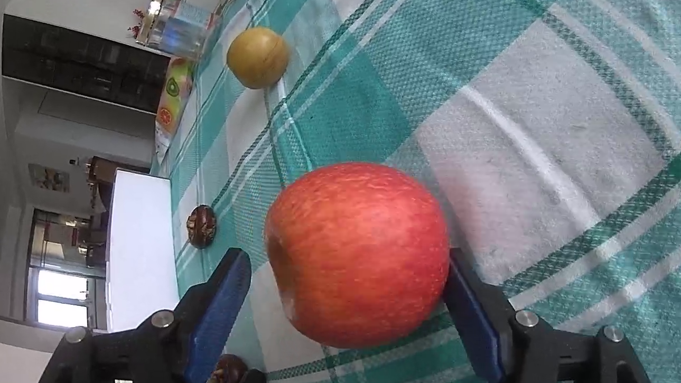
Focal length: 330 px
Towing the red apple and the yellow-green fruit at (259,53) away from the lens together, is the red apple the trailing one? yes
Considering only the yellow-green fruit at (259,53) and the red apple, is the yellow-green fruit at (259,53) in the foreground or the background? the background
